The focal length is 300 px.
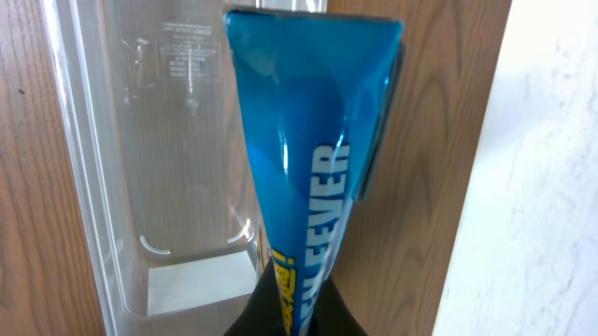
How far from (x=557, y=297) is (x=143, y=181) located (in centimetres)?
42.8

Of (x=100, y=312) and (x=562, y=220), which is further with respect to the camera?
(x=562, y=220)

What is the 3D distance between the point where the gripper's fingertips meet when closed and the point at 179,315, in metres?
0.180

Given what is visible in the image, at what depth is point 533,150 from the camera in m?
0.327

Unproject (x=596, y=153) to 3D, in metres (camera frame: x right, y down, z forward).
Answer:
(0.279, -0.012, 0.279)

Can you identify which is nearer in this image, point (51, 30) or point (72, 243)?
point (51, 30)

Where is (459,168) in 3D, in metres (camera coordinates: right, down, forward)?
(0.215, 0.002, 0.398)

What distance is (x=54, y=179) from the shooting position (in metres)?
0.229

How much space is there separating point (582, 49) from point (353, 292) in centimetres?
35.7

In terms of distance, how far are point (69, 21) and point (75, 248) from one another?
0.177 m

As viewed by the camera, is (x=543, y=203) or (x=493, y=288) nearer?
(x=543, y=203)

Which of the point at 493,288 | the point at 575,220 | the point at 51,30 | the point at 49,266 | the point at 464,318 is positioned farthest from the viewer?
the point at 464,318

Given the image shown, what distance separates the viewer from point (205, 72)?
0.807 feet

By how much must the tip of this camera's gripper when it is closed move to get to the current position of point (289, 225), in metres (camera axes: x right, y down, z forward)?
(-0.001, -0.023, -0.036)

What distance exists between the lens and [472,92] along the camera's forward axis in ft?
1.198

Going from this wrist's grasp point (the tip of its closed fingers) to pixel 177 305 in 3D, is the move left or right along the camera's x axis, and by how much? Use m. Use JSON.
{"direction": "left", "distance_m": 0.092}

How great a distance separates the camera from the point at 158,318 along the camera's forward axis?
224 mm

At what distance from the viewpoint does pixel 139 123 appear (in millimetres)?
239

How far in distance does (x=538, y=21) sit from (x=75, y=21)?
1.382ft

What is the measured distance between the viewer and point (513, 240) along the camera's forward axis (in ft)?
1.160

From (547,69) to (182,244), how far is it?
40.5cm

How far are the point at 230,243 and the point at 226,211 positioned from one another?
1.37 inches

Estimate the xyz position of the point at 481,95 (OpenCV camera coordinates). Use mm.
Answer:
(229, -88, 371)

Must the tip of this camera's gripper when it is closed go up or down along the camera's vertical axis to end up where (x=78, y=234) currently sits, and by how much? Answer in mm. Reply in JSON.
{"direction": "down", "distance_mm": 22}

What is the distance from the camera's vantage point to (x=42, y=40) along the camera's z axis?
0.201m

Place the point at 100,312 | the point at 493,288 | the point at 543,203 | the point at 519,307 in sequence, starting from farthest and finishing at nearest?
the point at 493,288 → the point at 519,307 → the point at 543,203 → the point at 100,312

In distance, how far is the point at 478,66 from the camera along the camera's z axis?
1.168 ft
